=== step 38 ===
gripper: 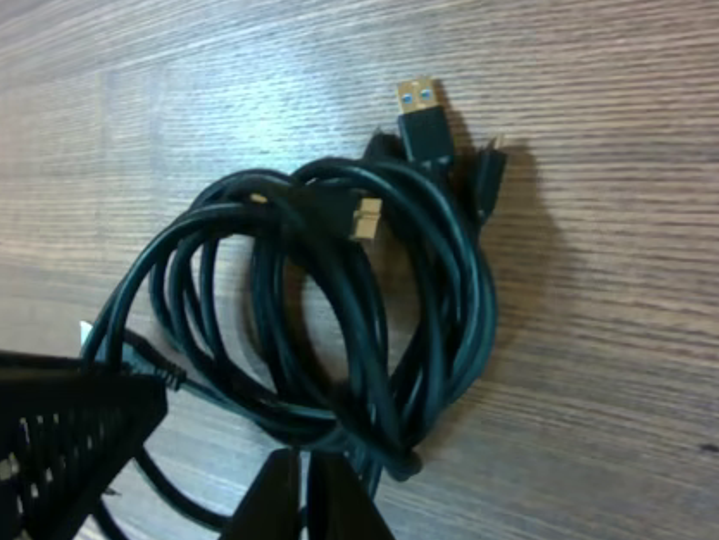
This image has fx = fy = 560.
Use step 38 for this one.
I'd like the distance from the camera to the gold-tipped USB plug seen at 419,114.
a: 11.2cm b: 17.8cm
b: 17.8cm
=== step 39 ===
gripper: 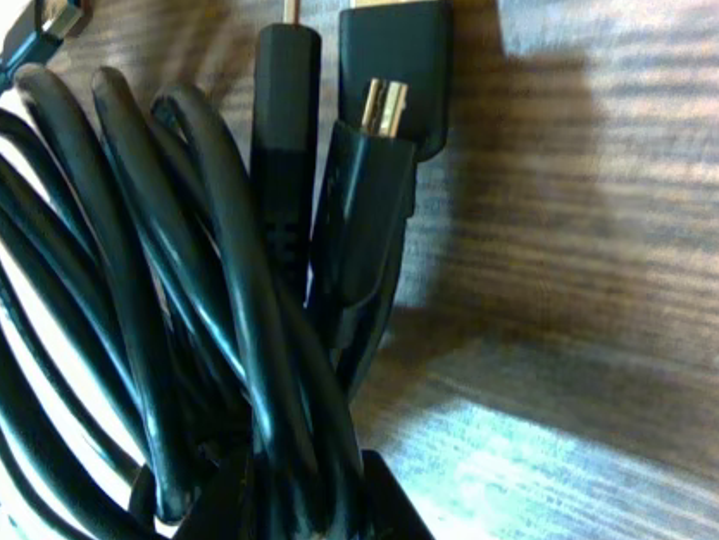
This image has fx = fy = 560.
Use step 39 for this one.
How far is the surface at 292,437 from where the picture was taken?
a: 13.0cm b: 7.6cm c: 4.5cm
b: 7.6cm
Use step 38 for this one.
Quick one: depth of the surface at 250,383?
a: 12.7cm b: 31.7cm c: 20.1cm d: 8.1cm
c: 20.1cm
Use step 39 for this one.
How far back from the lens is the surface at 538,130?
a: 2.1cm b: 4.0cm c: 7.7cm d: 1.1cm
c: 7.7cm
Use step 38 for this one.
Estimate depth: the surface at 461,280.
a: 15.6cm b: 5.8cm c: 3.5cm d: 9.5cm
a: 15.6cm
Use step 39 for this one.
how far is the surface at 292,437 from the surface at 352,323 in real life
2.0cm
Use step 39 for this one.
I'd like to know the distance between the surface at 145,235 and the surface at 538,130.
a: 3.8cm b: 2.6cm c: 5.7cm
c: 5.7cm
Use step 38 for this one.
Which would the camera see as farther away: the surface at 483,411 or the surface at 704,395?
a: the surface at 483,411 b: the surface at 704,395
a: the surface at 483,411
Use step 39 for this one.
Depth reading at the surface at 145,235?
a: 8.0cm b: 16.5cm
a: 8.0cm
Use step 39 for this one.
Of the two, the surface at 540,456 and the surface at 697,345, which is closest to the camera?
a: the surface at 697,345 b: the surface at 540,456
a: the surface at 697,345
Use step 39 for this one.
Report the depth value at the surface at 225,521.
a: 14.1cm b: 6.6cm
b: 6.6cm
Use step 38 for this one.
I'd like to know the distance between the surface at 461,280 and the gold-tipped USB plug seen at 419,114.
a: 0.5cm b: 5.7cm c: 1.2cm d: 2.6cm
b: 5.7cm
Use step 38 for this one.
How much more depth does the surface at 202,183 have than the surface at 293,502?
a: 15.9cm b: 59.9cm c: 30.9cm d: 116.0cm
a: 15.9cm
